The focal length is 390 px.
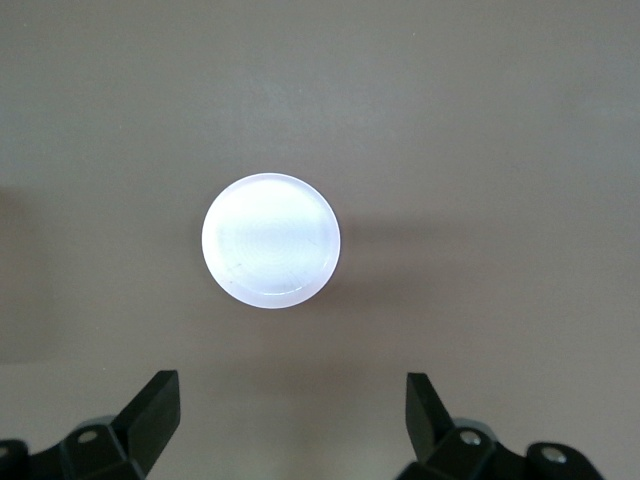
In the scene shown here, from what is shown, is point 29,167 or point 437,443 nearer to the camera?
point 437,443

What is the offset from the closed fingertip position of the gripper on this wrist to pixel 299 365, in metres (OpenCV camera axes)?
(-0.023, 0.123, 0.406)

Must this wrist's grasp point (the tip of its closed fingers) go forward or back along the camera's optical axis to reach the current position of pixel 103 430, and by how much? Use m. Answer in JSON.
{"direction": "back", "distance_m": 0.056}

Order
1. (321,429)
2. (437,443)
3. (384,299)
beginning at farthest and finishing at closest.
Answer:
(321,429), (384,299), (437,443)

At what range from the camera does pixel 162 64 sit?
0.491 meters

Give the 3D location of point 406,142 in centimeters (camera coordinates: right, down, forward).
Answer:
(11.1, -13.1, 51.3)

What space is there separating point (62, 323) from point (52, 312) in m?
0.021

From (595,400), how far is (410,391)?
615mm

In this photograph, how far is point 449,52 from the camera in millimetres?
492

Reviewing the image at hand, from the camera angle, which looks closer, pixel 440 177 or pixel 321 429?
pixel 440 177

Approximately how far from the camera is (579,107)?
50.7 cm

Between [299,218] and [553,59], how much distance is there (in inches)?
15.33

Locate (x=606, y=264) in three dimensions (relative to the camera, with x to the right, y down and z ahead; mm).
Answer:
(405, 33, 547)

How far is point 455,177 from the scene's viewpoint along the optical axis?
522mm

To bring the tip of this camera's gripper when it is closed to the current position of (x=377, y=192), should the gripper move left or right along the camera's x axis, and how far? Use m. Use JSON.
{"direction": "right", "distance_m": 0.085}

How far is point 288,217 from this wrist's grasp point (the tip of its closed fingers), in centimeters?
37.7

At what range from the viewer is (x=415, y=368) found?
1.875 feet

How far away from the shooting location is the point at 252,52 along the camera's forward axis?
0.490 m

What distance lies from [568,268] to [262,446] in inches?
20.67

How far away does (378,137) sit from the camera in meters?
0.511

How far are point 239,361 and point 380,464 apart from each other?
27.5 cm

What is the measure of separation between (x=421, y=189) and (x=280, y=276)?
227 millimetres

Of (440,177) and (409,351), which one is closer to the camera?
(440,177)

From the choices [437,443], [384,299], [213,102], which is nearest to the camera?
[437,443]

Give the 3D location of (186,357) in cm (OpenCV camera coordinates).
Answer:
(-20.0, 17.0, 56.6)

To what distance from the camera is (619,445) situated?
23.52 inches

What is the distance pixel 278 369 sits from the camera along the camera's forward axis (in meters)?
0.571
